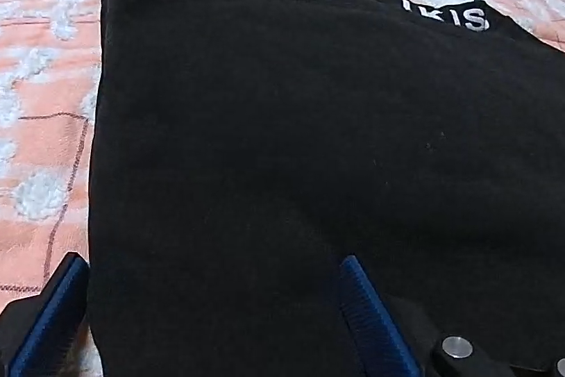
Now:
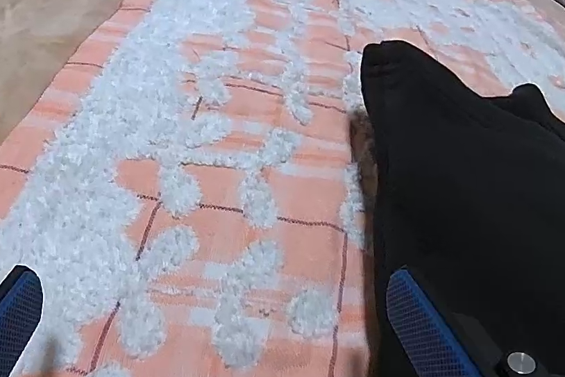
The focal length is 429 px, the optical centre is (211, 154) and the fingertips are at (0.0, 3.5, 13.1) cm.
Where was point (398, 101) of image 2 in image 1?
out of view
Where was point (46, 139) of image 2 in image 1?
out of view
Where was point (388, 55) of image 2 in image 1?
out of view
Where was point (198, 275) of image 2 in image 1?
out of view
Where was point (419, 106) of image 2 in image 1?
out of view
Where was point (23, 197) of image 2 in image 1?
out of view
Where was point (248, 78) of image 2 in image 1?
[21, 16]
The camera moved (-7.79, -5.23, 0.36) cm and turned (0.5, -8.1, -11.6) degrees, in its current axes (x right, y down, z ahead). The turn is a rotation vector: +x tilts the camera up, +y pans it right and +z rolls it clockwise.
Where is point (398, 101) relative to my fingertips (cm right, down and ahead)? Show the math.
In image 1: out of view, so can't triangulate
Estimated depth ≈ 17.6 cm
Right of the camera ≈ 8.2 cm
Down from the camera ≈ -2.4 cm
Offset = (right, down, depth) - fingertips = (8.2, -2.4, 17.6) - (0.0, 3.5, 13.1) = (8.2, -5.9, 4.5) cm
Between the fingers? no
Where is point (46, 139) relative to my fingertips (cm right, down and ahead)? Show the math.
In image 1: out of view, so can't triangulate
Estimated depth ≈ 18.3 cm
Right of the camera ≈ -7.5 cm
Down from the camera ≈ -0.7 cm
Offset = (right, down, depth) - fingertips = (-7.5, -0.7, 18.3) - (0.0, 3.5, 13.1) = (-7.5, -4.2, 5.2) cm
Between the fingers? no
